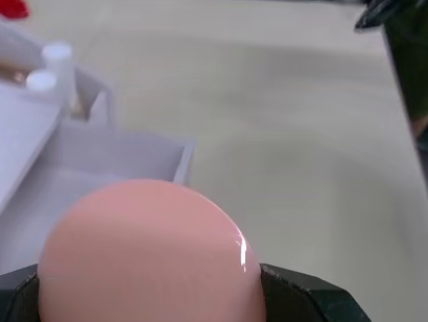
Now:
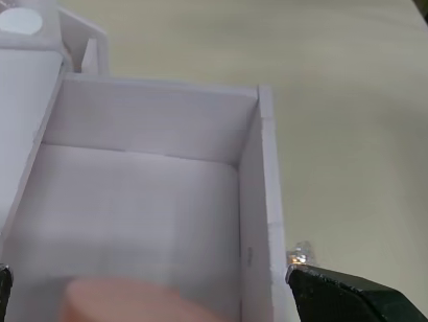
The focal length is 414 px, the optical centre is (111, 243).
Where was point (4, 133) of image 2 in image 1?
[14, 156]
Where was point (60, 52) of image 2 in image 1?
[62, 105]
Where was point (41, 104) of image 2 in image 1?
[41, 139]
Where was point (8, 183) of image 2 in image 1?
[10, 186]
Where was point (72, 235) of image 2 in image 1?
hidden
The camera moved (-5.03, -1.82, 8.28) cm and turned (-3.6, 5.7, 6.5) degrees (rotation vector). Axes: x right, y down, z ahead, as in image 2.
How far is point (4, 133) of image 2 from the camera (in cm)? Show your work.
Match in image 1: (14, 156)
Lens distortion: small
Corrected for the turn = (14, 156) rotated by (3.6, -5.7, -6.5) degrees = (-44, 140)
Disparity in x = -44 - 4 = -48 px
Pixels from centre = -44 - 111 = -155 px
Depth = (focal length * move right - pixels from centre * move ahead) / disparity = (414 * (-5.03) - (-155) * 8.28) / (-48) = (-2082.42 - (-1283.4)) / (-48) = -799.02 / (-48) = 16.6 cm
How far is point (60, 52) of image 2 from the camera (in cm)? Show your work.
Match in image 1: (62, 105)
Lens distortion: small
Corrected for the turn = (62, 105) rotated by (3.6, -5.7, -6.5) degrees = (0, 82)
Disparity in x = 0 - 60 = -60 px
Pixels from centre = 0 - 111 = -111 px
Depth = (focal length * move right - pixels from centre * move ahead) / disparity = (414 * (-5.03) - (-111) * 8.28) / (-60) = (-2082.42 - (-919.08)) / (-60) = -1163.34 / (-60) = 19.4 cm
